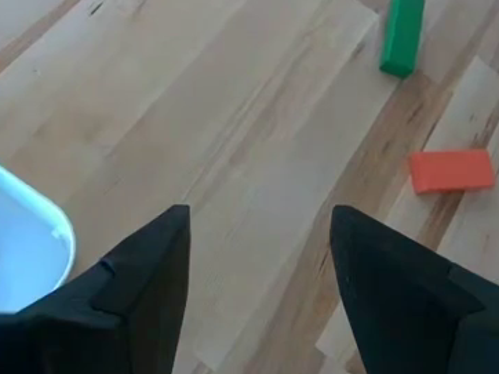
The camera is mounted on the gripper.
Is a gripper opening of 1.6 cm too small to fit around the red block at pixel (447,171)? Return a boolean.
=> True
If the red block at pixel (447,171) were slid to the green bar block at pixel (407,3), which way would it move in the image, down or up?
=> Up
